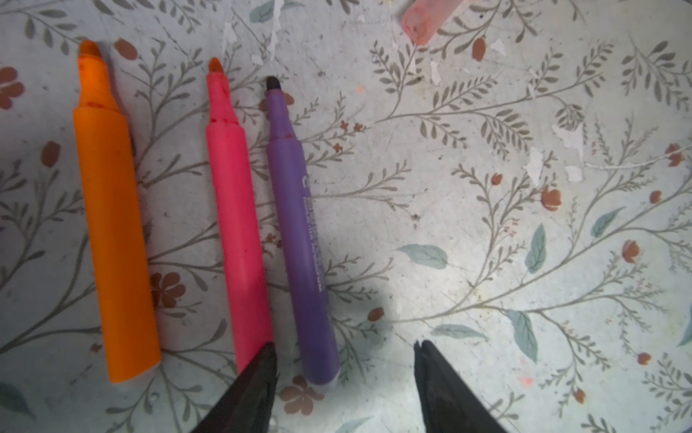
- Where along the depth axis is the pale pink translucent pen cap, counting from the camera? (in cm) A rough figure will do.
- ~11cm
- Depth of the purple pen from the viewer? (in cm) A rough figure will do.
- ~10cm
